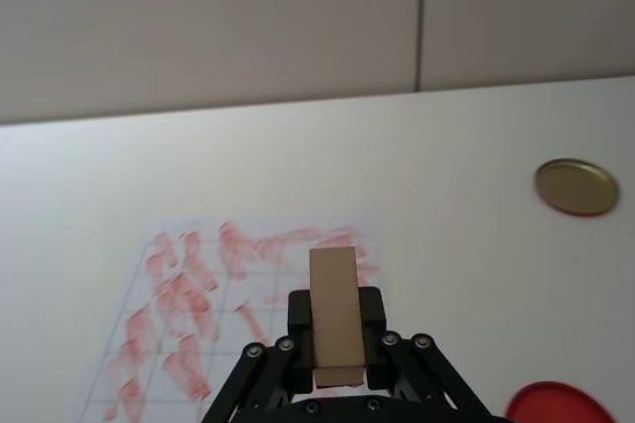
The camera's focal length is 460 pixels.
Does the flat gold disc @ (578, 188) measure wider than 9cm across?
No.
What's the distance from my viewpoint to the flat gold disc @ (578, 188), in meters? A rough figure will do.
I'd say 0.38m.
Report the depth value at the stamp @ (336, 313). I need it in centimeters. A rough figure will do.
Approximately 16cm.
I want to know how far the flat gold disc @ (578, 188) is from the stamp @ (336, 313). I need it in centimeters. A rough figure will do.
Roughly 31cm.
